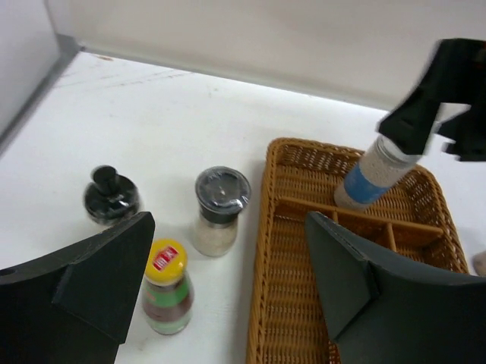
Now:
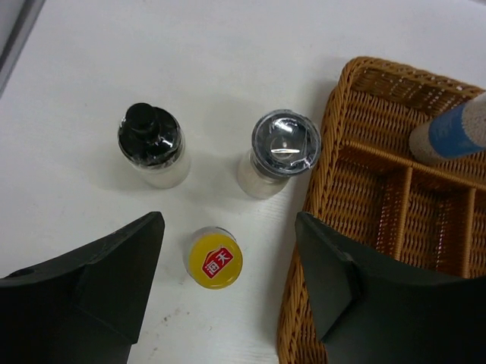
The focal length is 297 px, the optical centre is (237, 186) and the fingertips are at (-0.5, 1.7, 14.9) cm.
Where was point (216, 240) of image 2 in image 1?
[163, 242]
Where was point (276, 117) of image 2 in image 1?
[213, 171]
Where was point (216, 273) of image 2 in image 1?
[164, 267]
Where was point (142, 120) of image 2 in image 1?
[105, 177]
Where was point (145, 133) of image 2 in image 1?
[106, 191]
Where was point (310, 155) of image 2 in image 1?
[244, 195]
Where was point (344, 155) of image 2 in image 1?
[281, 212]
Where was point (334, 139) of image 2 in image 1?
[268, 195]
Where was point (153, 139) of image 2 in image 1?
[114, 196]
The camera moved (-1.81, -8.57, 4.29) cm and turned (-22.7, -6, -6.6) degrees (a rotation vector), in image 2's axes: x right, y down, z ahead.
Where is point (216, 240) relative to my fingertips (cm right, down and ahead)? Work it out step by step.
In image 1: (163, 242)
Lens distortion: small
Without the rotation = (163, 242) rotated by (22.7, 6, 6.6) degrees = (196, 116)
Disparity in y = 116 − 240 = -124 px
Pixels from centre = 116 − 186 = -70 px
Depth = (focal length × move down − pixels from centre × move ahead) ÷ disparity = (297 × (-8.57) − (-70) × 4.29) ÷ (-124) = (-2545.29 − (-300.3)) ÷ (-124) = -2244.99 ÷ (-124) = 18.1 cm
Right of the camera = (x − centre x) × depth ÷ focal length = (216 − 237) × 18.1 ÷ 297 = -1.3 cm
Down from the camera = (y − centre y) × depth ÷ focal length = (240 − 186) × 18.1 ÷ 297 = 3.3 cm
Offset = (right, down, depth) − fingertips = (-1.3, 3.3, 18.1) − (-0.5, 1.7, 14.9) = (-0.8, 1.6, 3.2) cm
Is that point where the fingertips would close? no
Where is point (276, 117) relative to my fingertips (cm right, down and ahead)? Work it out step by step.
In image 1: (213, 171)
Lens distortion: small
Without the rotation = (213, 171) rotated by (22.7, 6, 6.6) degrees = (253, 43)
Disparity in y = 43 − 117 = -74 px
Pixels from centre = 43 − 186 = -143 px
Depth = (focal length × move down − pixels from centre × move ahead) ÷ disparity = (297 × (-8.57) − (-143) × 4.29) ÷ (-74) = (-2545.29 − (-613.47)) ÷ (-74) = -1931.82 ÷ (-74) = 26.1 cm
Right of the camera = (x − centre x) × depth ÷ focal length = (276 − 237) × 26.1 ÷ 297 = 3.4 cm
Down from the camera = (y − centre y) × depth ÷ focal length = (117 − 186) × 26.1 ÷ 297 = -6.1 cm
Offset = (right, down, depth) − fingertips = (3.4, -6.1, 26.1) − (-0.5, 1.7, 14.9) = (3.9, -7.8, 11.2) cm
Is that point where the fingertips would close? no
